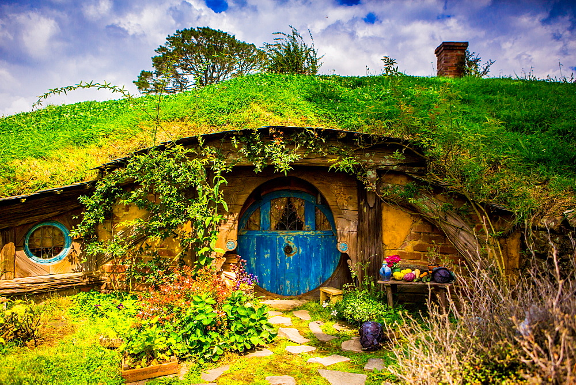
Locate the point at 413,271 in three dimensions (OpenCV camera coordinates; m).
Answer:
(1.90, 1.19, 5.67)

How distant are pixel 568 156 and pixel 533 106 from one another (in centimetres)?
244

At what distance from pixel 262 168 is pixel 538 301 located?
456cm

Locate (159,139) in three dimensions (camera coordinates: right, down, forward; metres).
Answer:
(-2.49, -1.03, 7.24)

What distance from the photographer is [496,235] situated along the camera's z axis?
5.30 meters

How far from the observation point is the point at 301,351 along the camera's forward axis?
470cm

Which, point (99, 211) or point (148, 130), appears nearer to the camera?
point (99, 211)

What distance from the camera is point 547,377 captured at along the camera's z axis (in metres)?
2.21

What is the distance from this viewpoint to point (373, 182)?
6336 millimetres

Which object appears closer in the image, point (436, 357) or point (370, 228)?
point (436, 357)

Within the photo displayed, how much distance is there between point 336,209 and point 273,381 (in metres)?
3.54

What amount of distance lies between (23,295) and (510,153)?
832 cm

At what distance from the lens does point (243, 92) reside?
8.97 meters

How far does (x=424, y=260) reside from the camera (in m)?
6.26

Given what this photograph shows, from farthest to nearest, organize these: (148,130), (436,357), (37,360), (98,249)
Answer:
(148,130)
(98,249)
(37,360)
(436,357)

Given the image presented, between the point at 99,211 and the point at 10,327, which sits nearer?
the point at 10,327

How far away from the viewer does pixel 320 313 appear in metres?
6.25

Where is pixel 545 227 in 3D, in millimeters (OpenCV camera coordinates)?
(3503, 482, 5086)

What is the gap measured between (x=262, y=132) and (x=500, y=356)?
4594mm

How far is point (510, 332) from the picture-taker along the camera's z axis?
106 inches

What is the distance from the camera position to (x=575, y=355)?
2.24 m

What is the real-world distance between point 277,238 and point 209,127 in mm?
2591

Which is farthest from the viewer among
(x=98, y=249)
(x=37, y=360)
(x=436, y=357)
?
(x=98, y=249)
